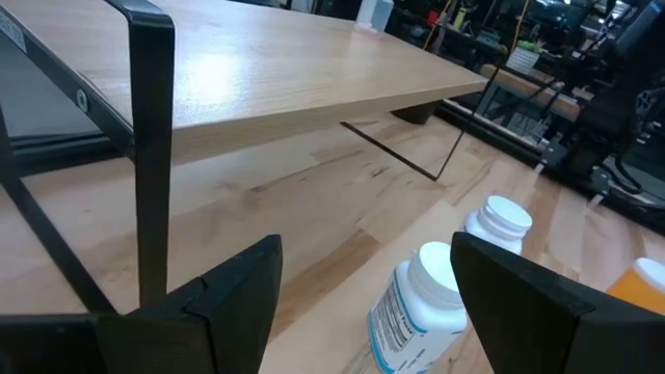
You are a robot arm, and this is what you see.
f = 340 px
distance, fingertips to the white cap @ (x=430, y=266)	95 mm
the white bottle @ (x=500, y=222) L-R distance from jaws	Right: 121 mm
TCP to the white bottle @ (x=500, y=222) along tool axis	148 mm
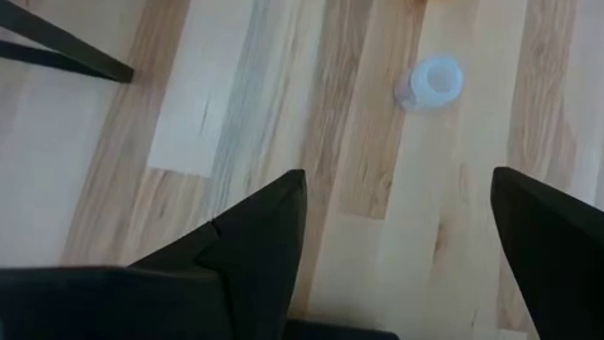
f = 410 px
distance, fingertips to the small white bottle @ (x=428, y=86)	163 mm
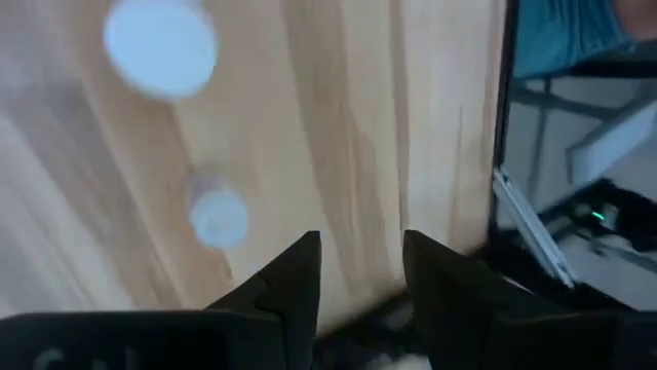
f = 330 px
distance, fingertips to the white cap @ (x=160, y=36)	128 mm
